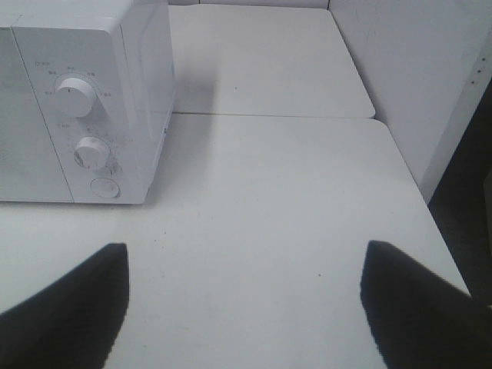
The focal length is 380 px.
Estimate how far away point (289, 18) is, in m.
1.070
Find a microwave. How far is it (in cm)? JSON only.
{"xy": [88, 88], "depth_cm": 39.5}
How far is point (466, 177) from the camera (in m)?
1.659
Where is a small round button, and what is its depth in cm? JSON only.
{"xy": [93, 151], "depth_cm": 43.5}
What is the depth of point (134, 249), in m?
0.481
